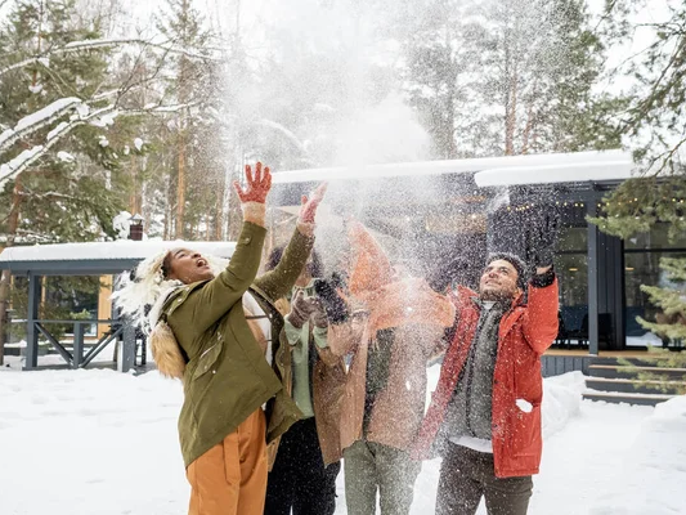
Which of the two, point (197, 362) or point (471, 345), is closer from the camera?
point (197, 362)

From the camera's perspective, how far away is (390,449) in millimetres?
2823

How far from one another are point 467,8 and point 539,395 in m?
12.2

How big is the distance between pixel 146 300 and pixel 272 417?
698 mm

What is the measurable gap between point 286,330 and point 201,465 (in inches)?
29.4

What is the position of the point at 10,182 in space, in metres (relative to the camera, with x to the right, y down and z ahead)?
(-7.91, -1.79, 14.74)

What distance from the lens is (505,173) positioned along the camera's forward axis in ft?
32.5

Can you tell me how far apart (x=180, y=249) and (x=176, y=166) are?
22.5 m

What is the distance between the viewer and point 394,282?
3.06 meters

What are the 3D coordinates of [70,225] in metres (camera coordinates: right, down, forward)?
(-6.30, -0.73, 14.32)

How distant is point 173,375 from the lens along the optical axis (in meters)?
2.47

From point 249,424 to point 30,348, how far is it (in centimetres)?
1151

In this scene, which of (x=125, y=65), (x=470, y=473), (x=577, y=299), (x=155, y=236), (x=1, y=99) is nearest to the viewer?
(x=470, y=473)

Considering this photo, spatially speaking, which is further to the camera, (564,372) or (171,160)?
(171,160)

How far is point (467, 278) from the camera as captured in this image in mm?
11323

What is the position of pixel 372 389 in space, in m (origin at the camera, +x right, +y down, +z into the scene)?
(0.14, 0.62, 2.94)

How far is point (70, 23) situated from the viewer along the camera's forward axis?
19384 mm

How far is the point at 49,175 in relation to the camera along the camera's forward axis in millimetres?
14886

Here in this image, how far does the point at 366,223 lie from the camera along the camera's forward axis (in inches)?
481

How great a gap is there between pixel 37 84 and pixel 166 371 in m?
14.4

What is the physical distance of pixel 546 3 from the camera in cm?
1076

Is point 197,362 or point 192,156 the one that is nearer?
point 197,362

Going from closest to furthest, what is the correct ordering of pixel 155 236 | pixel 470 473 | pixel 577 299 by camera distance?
pixel 470 473
pixel 577 299
pixel 155 236
